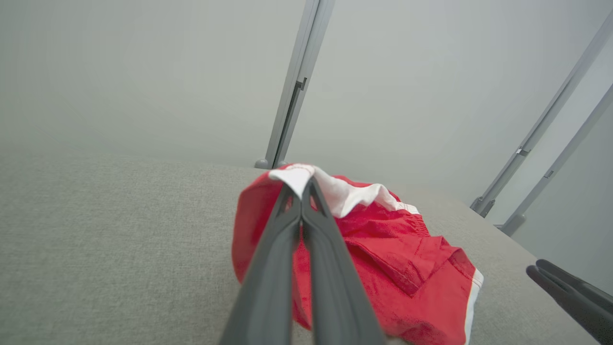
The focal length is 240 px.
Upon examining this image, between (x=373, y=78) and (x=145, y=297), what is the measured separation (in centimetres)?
69.9

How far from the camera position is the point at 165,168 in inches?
12.97

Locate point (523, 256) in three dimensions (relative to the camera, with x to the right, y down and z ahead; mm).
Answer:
(404, 168, 417)

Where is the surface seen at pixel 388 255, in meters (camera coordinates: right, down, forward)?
(0.074, 0.081, 0.210)

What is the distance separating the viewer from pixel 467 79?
30.21 inches

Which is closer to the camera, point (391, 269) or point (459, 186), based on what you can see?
point (391, 269)

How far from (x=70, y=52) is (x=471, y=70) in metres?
1.09

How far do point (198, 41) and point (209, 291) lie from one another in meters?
0.53

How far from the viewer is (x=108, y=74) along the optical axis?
49.5 centimetres

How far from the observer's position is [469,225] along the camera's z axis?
458 millimetres

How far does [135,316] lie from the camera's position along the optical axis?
6.29 inches

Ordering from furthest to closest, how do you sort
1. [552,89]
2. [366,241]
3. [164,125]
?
[552,89] → [164,125] → [366,241]

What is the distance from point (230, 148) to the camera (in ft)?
2.17

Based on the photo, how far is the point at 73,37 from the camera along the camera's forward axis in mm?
445

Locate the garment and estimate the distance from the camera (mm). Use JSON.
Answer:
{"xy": [397, 259], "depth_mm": 208}

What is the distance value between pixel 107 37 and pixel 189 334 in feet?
1.95

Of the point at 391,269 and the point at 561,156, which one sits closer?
the point at 391,269

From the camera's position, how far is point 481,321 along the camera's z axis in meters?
0.25
